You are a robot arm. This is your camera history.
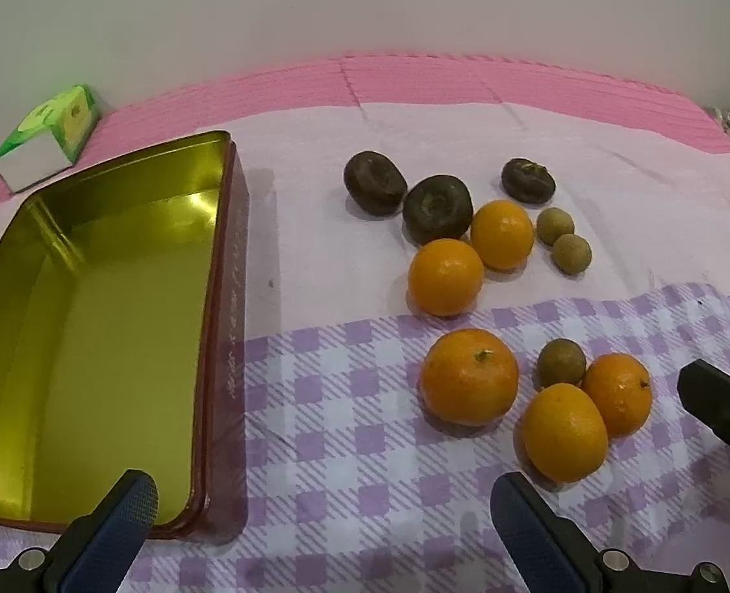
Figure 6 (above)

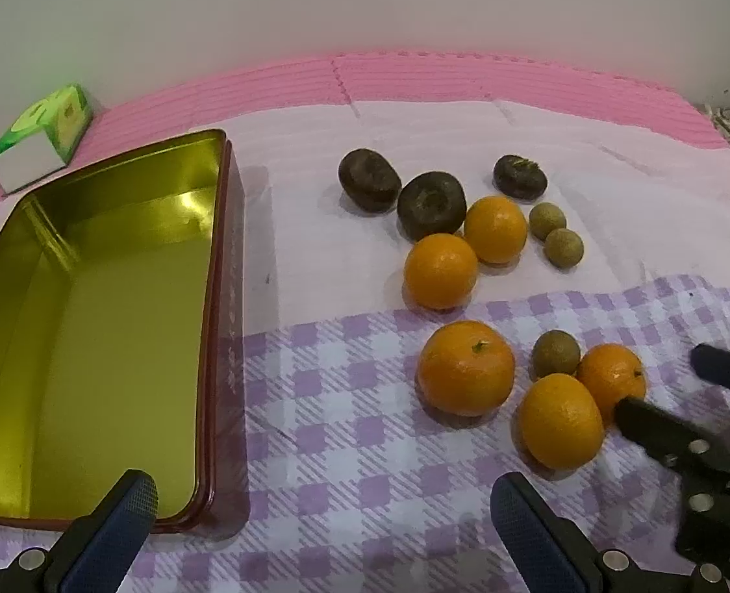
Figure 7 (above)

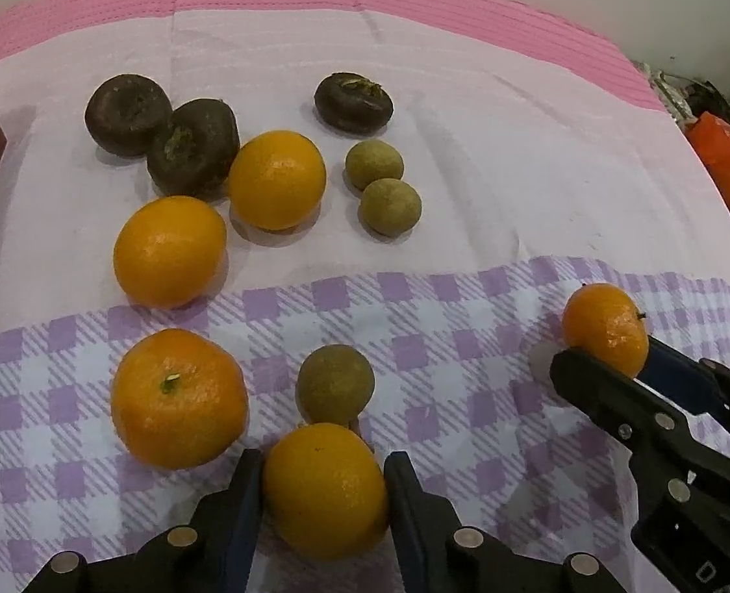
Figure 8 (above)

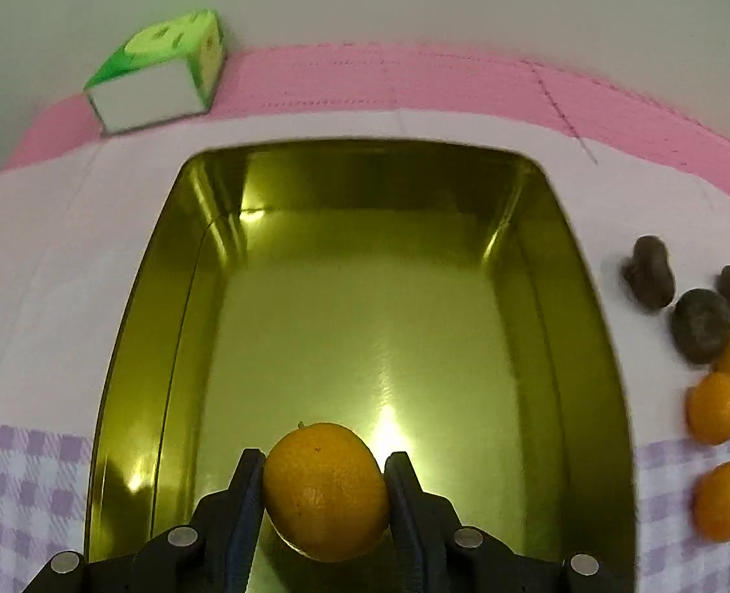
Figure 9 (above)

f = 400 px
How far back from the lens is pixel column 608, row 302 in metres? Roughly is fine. 0.20
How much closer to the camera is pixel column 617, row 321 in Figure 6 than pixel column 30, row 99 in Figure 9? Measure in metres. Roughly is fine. 0.13
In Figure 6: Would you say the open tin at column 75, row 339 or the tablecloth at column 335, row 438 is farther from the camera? open tin
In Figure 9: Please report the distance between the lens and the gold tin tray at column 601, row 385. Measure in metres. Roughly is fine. 0.13
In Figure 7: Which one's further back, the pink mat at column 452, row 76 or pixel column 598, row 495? pink mat at column 452, row 76
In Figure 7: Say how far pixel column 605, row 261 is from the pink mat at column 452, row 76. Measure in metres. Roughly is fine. 0.29
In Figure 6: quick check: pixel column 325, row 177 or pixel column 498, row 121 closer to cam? pixel column 325, row 177
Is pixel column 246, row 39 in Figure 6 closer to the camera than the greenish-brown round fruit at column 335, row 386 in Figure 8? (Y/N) N.
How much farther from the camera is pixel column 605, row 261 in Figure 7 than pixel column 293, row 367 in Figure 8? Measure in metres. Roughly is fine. 0.10
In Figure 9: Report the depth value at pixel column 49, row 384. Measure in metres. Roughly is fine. 0.15
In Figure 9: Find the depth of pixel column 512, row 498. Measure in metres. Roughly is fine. 0.14
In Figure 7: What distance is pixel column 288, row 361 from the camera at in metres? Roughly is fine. 0.18
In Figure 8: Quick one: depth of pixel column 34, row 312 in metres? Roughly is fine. 0.11
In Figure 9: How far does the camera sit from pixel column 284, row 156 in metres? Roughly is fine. 0.18
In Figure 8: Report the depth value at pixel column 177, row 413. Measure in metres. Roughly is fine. 0.09
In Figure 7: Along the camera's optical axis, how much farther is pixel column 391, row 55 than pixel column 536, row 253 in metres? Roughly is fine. 0.20
